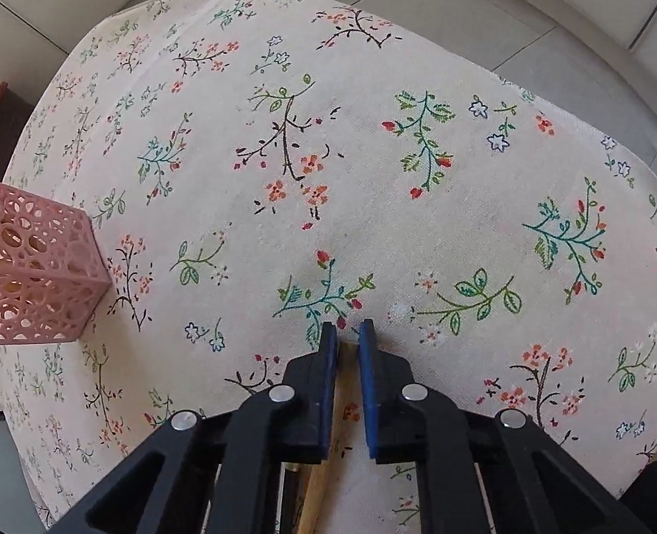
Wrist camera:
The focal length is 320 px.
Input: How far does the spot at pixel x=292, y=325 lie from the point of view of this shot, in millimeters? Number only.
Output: 132
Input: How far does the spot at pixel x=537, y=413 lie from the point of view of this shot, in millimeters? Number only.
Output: 102
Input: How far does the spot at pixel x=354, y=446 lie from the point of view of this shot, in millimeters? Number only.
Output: 120
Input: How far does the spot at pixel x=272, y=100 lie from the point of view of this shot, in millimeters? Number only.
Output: 148
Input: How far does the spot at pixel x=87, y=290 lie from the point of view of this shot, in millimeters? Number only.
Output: 150
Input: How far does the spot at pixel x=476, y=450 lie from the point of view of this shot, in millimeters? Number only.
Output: 64
